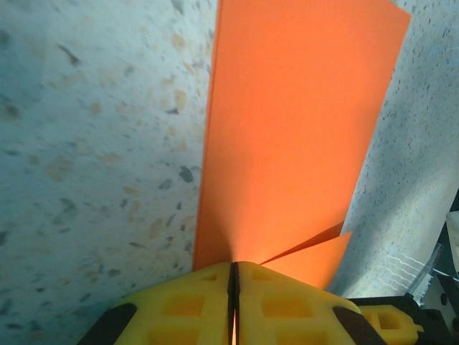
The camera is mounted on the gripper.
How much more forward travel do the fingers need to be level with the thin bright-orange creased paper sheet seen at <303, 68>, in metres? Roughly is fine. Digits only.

0.03

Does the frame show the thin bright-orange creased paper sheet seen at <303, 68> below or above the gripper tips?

above

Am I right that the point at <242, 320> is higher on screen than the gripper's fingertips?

no

